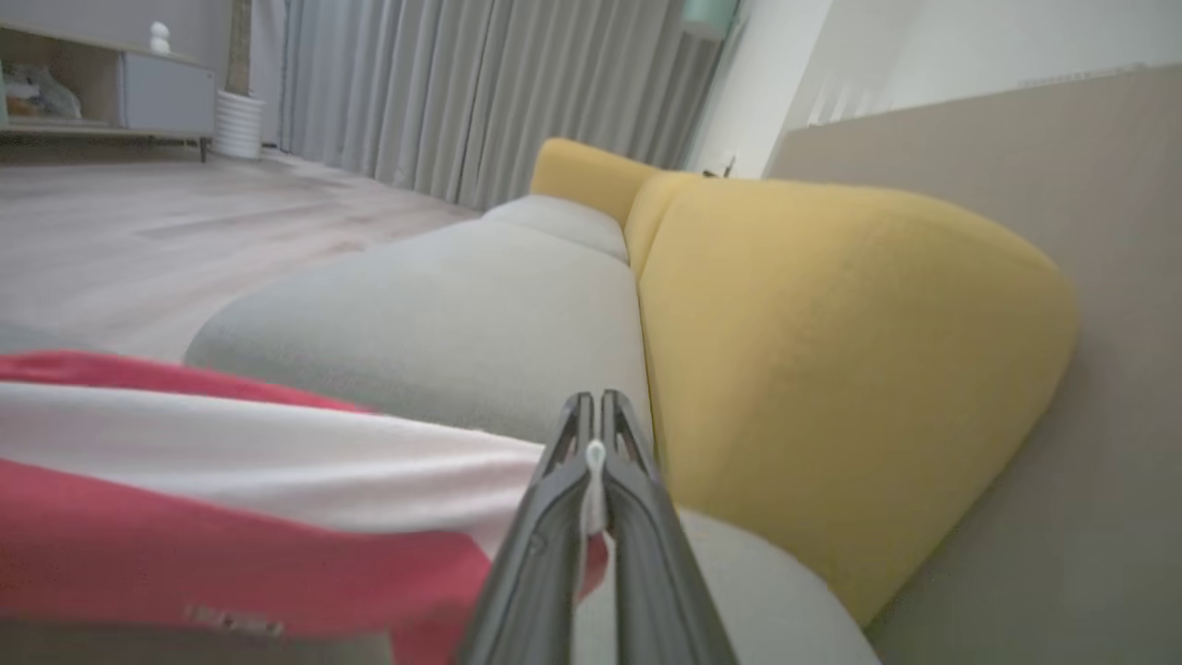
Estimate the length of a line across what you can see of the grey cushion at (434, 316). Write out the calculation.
True size ~ 53.7 cm
Edges: (271, 286), (643, 355)
Size in pixels = sqrt((643 - 271)**2 + (355 - 286)**2) = 378 px
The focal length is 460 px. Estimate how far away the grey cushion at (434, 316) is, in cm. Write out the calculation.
Depth = focal length * true size / size in pixels = 460 * 53.7 / 378 = 65.3 cm
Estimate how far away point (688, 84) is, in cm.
306.9
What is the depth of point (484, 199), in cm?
338.9
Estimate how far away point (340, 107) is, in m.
3.176
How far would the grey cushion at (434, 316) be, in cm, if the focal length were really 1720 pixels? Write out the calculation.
Depth = focal length * true size / size in pixels = 1720 * 53.7 / 378 = 244.3 cm
